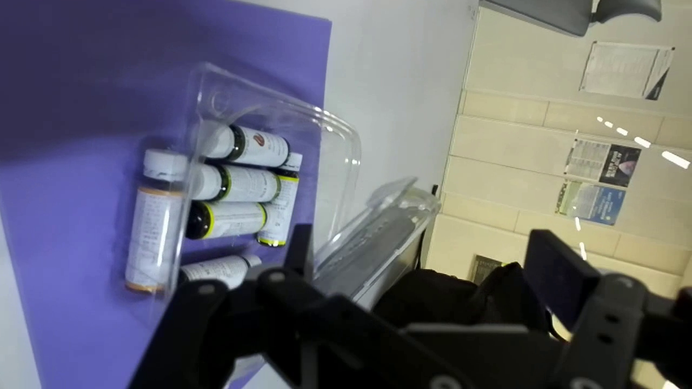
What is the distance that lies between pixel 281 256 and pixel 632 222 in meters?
4.542

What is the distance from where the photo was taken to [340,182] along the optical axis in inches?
18.00

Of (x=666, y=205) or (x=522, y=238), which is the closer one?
(x=666, y=205)

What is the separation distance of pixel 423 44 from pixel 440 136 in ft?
1.034

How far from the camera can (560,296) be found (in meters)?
0.135

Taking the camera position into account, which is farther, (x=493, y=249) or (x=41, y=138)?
(x=493, y=249)

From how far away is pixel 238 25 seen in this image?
0.824 ft

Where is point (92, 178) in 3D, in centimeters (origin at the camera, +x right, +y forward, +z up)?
(-12.3, 19.2, 0.9)

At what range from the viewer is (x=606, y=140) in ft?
12.341

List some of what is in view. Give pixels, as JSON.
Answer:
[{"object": "clear plastic tub", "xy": [341, 132]}]

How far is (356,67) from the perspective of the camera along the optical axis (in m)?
0.418

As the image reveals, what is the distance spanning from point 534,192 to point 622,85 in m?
1.244

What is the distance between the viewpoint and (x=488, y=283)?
2.626 feet

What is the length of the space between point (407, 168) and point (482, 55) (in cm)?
372.2

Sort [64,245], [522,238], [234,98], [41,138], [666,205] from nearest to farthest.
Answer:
[41,138], [64,245], [234,98], [666,205], [522,238]

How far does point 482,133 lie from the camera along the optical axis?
4.171 meters

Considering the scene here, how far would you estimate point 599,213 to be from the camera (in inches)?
157.77

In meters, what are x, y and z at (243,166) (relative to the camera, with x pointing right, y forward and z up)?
(-0.071, 0.272, 0.021)
